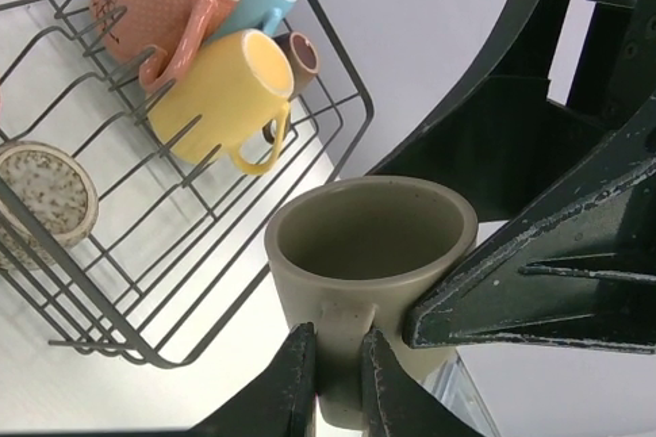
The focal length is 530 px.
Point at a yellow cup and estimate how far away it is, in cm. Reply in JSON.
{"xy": [237, 85], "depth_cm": 39.2}
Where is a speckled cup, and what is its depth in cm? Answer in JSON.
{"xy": [41, 173], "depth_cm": 30.4}
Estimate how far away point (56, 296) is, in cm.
34.6
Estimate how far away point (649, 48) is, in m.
0.154
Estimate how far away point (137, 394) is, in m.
0.382
